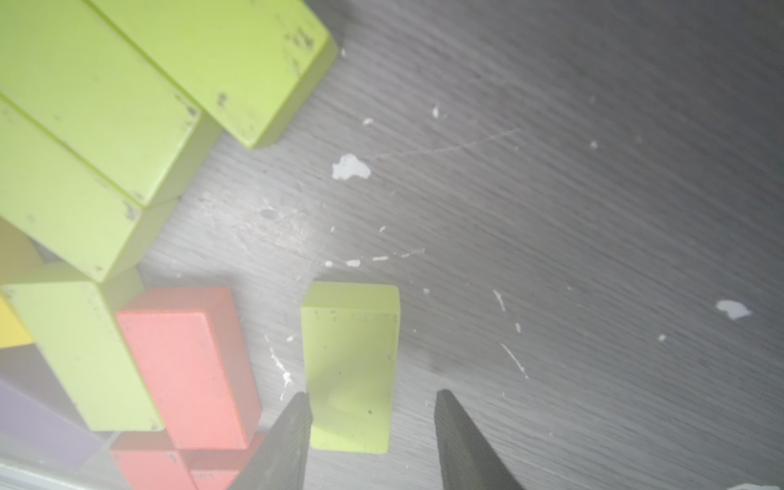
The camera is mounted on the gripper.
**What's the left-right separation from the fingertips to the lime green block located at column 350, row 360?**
It comes to 1.0 centimeters to the left.

